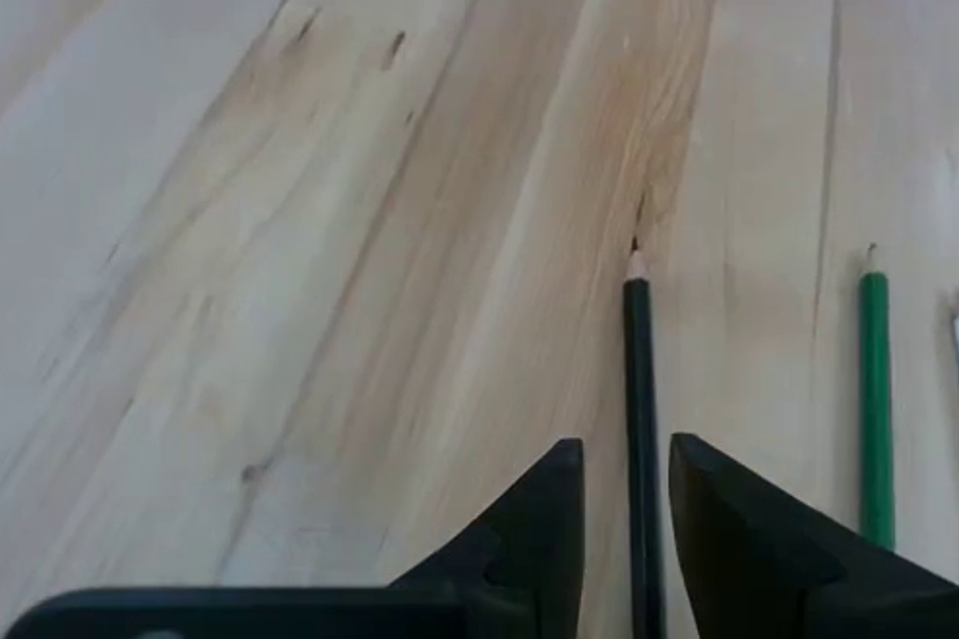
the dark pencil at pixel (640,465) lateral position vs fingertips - 0.7 centimeters to the right
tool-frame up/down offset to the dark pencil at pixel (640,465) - 1.8 centimeters down
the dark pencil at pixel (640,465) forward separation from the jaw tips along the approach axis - 3.0 centimeters
